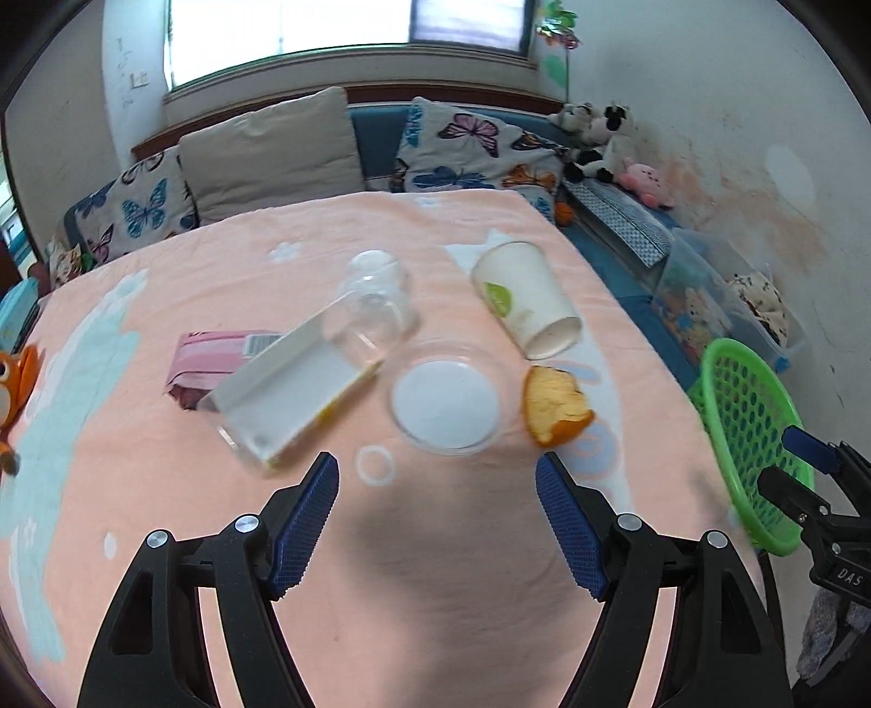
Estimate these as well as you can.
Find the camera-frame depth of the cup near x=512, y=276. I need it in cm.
The depth is 24.7 cm.
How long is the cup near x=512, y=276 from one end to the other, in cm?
10.1 cm, roughly.
